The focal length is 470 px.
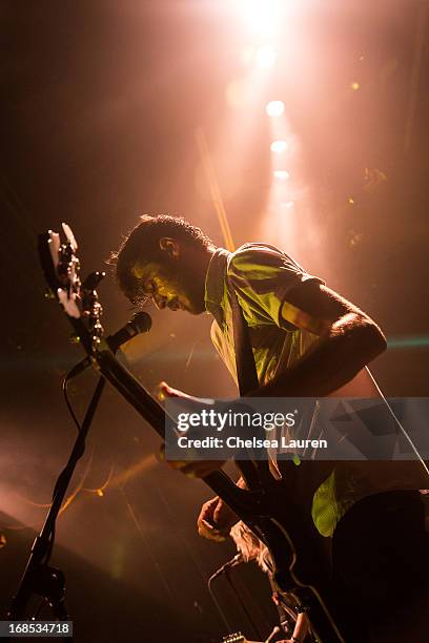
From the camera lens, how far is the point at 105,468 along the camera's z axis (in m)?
4.68

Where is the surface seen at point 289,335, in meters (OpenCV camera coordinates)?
(0.23, 0.04, 1.41)

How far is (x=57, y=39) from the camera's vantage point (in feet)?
10.7

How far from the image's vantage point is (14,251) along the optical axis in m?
4.14

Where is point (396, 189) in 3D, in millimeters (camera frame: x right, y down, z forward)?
(1488, -1076, 3824)

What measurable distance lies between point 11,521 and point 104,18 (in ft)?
13.8

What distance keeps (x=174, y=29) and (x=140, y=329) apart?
8.94 ft

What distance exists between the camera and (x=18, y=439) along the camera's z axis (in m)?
4.47

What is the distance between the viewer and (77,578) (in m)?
4.50

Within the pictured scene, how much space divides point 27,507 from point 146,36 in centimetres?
407

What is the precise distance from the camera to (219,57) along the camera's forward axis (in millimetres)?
3371

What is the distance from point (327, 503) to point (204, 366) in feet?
11.0

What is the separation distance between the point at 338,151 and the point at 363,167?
246mm

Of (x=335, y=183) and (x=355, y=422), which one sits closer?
(x=355, y=422)

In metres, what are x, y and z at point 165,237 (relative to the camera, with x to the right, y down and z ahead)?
(-0.19, -0.32, 1.80)

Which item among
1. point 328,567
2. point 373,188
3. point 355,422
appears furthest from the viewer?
point 373,188

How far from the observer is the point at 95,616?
14.6 ft

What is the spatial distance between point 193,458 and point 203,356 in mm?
3666

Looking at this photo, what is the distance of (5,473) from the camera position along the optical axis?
172 inches

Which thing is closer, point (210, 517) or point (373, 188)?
point (210, 517)

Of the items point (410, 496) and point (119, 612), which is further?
point (119, 612)

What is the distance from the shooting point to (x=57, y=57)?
131 inches

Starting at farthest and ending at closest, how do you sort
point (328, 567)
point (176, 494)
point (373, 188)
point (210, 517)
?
point (176, 494) > point (373, 188) > point (210, 517) > point (328, 567)
